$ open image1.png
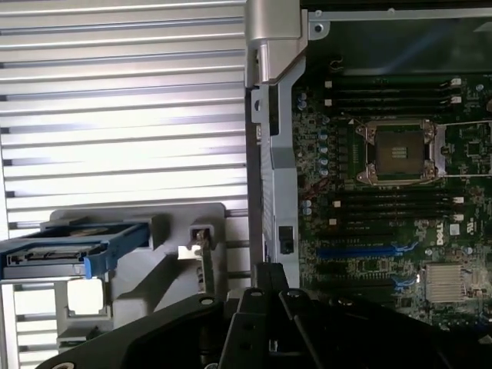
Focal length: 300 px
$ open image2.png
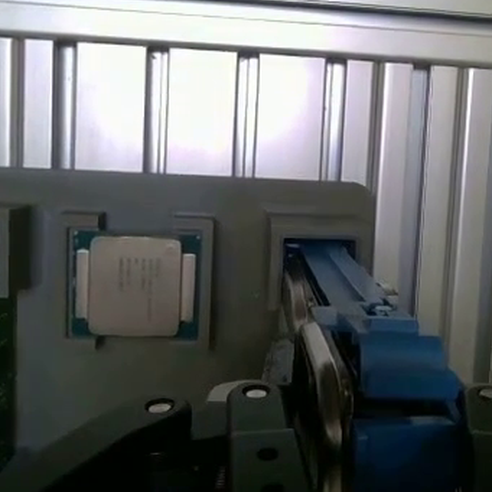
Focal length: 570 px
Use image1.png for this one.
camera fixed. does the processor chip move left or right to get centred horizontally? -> left
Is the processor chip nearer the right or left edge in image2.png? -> left
